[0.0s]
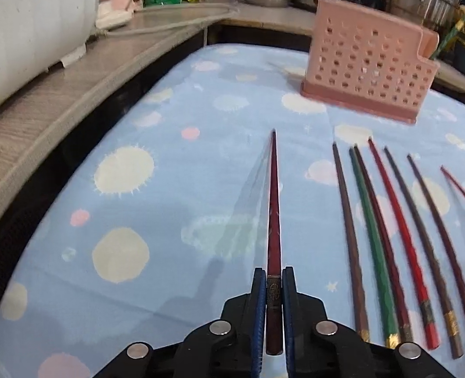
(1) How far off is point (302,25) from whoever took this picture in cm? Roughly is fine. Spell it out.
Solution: fifty-eight centimetres
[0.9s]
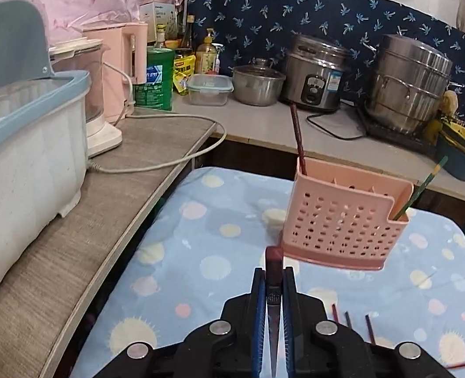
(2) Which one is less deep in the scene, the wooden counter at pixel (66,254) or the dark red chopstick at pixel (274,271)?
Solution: the dark red chopstick
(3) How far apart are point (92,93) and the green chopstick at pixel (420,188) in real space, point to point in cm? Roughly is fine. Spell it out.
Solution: sixty-five centimetres
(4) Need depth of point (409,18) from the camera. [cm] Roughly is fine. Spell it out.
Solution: seventy-nine centimetres
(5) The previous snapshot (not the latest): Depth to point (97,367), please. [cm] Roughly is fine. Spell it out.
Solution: thirteen centimetres
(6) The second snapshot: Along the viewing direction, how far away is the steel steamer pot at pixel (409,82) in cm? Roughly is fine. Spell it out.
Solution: sixty-six centimetres
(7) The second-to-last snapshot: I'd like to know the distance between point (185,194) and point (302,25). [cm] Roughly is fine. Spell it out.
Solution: fifty-nine centimetres
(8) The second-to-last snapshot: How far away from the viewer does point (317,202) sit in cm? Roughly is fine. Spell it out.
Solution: twenty-two centimetres
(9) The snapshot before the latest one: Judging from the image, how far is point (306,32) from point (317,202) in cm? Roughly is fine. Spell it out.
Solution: fifty-two centimetres
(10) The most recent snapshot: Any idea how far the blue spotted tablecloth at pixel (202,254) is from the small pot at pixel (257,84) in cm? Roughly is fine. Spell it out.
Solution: sixty-three centimetres
